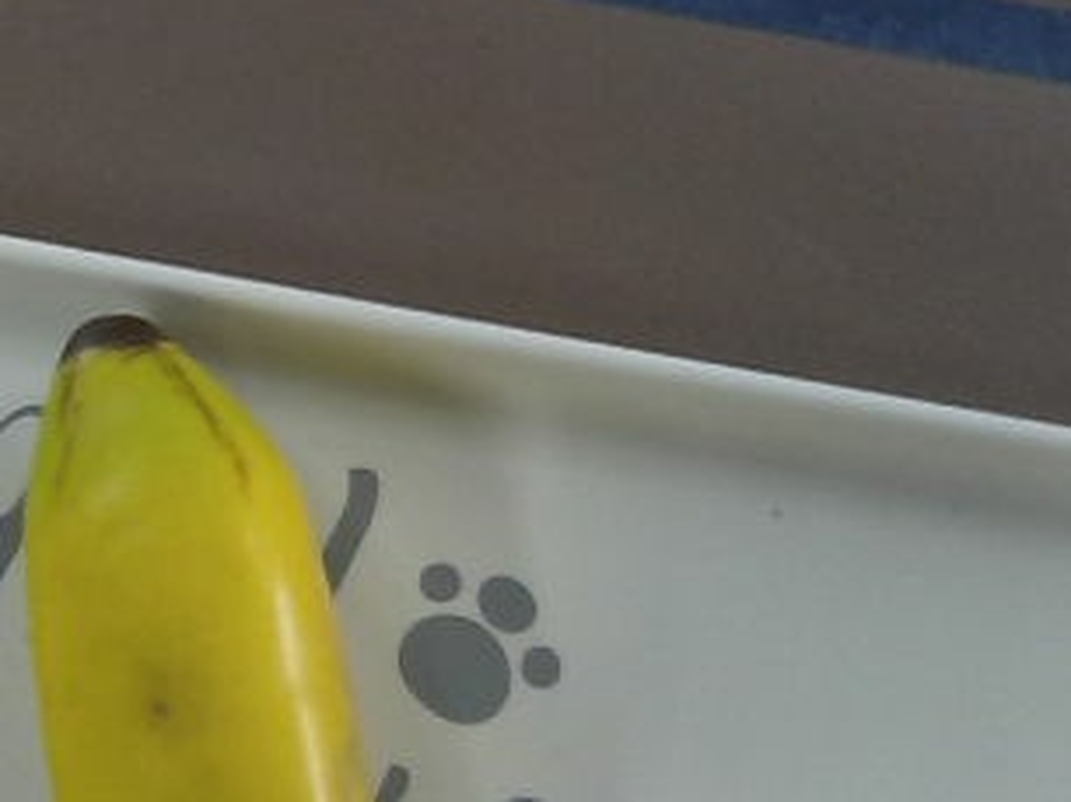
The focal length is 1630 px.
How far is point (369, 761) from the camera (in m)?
0.20
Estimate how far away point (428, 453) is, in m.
0.20
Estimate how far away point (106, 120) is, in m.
0.21
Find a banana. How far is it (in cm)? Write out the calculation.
Pixel: (211, 793)
Edge pixels: (45, 757), (350, 715)
Size in the image = √((350 - 45)² + (757 - 715)²) = 308 px
Real size ≈ 3.3 cm
Depth = focal length · real size / size in the image = 1630 · 3.3 / 308 = 17.5 cm
